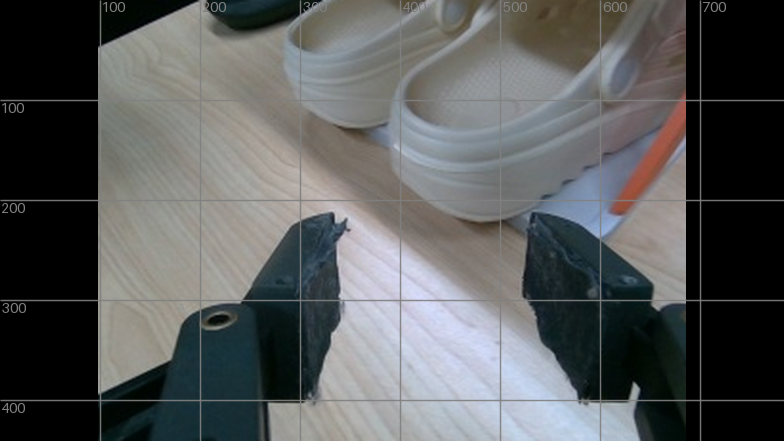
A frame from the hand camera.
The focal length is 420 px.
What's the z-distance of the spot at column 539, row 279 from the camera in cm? 9.4 centimetres.
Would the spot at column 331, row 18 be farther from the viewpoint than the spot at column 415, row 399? Yes.
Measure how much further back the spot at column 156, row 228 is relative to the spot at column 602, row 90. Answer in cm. 7.8 centimetres.
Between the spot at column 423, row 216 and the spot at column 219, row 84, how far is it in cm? 22.9 centimetres.
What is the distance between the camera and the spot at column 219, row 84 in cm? 35.1 centimetres.
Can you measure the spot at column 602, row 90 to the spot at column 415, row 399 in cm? 15.9 centimetres.
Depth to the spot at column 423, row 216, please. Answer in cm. 23.6 centimetres.
